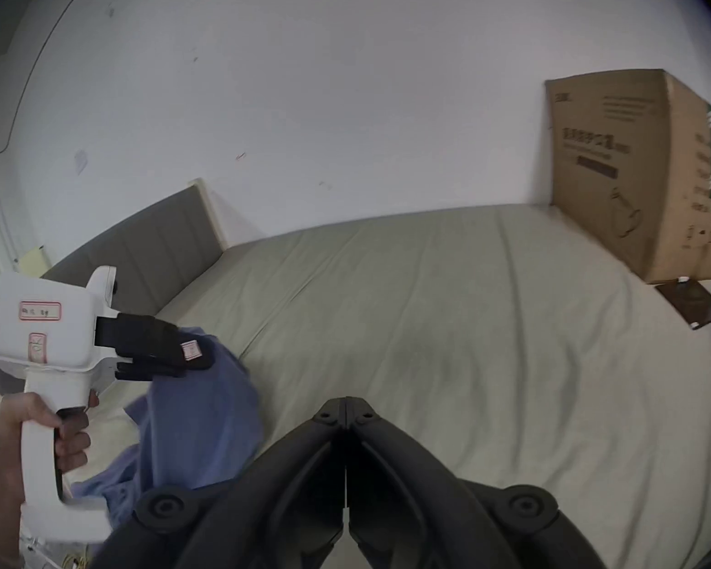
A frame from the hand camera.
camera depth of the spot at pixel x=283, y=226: 111 cm.
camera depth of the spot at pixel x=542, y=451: 20 cm.
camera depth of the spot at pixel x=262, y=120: 86 cm.
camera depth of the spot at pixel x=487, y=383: 31 cm.
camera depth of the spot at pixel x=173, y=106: 82 cm.
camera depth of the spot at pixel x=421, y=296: 51 cm.
